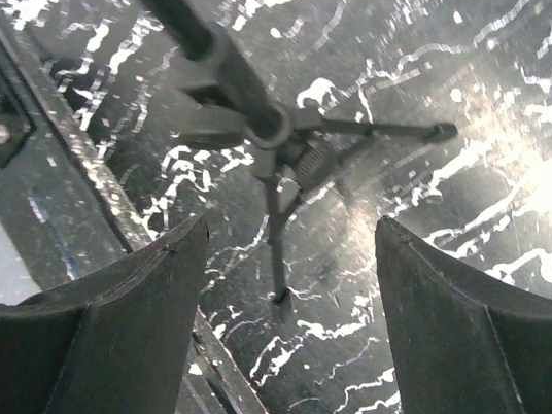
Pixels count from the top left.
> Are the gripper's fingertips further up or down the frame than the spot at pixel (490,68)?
The gripper's fingertips are further down in the frame.
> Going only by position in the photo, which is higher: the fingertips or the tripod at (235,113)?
The tripod at (235,113) is higher in the photo.
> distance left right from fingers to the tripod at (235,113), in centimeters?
About 1.7 centimeters to the left.
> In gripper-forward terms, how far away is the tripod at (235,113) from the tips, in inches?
0.6 inches ahead.
